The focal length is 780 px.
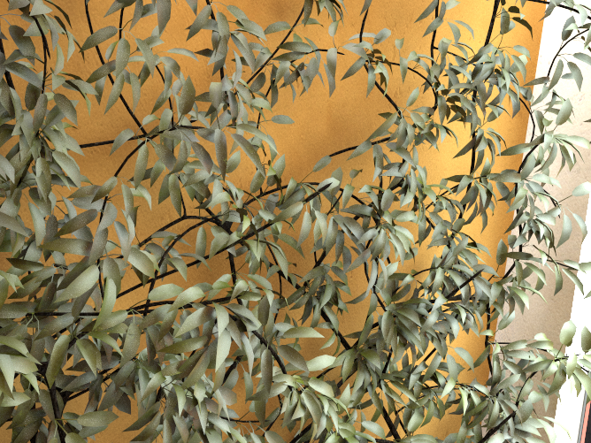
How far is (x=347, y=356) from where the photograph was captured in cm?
180

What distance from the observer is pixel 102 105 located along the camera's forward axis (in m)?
1.65

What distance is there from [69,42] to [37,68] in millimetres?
431

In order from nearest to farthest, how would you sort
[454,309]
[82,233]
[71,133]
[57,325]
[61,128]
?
[57,325]
[61,128]
[82,233]
[71,133]
[454,309]

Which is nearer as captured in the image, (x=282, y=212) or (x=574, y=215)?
(x=282, y=212)

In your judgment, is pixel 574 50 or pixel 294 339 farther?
pixel 574 50

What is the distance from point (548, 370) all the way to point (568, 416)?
1.33 ft

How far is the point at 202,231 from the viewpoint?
159 cm

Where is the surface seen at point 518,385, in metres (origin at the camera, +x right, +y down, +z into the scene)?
(0.65, 0.48, 2.29)

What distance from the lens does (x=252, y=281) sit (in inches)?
66.9

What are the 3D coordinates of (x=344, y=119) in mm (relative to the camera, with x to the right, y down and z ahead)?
(125, -259, 2011)

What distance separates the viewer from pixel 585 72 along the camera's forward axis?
2268mm

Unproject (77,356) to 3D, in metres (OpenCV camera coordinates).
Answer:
(-0.35, 0.22, 1.25)

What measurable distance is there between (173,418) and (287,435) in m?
0.78

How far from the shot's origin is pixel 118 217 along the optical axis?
1.68 m

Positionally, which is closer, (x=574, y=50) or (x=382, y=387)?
(x=382, y=387)

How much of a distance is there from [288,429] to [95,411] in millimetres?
710

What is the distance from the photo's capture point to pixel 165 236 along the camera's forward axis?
1.49 metres

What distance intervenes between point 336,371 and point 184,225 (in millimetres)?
594

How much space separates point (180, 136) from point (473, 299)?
100cm

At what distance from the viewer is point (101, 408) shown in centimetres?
134

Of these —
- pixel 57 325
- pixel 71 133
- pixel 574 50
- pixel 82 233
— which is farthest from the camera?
pixel 574 50

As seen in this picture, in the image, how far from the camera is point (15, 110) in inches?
51.3
